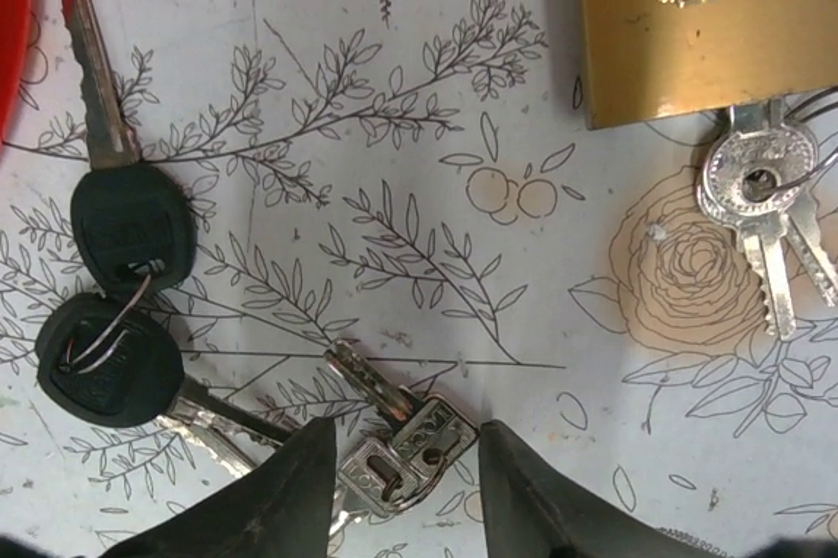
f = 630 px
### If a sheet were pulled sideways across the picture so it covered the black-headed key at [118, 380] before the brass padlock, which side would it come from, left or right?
Left

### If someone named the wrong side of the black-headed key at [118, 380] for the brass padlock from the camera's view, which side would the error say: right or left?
Left

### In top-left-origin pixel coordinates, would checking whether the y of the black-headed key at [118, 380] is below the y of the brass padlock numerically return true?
No

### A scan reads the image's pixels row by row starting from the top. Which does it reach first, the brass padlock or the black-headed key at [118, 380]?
The brass padlock

